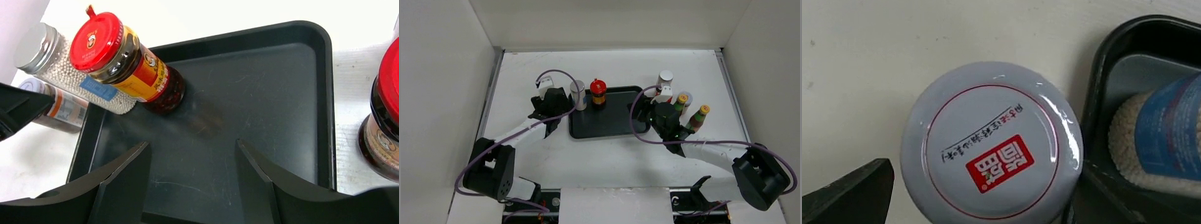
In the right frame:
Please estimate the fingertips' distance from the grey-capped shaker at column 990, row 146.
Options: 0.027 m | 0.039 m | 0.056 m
0.027 m
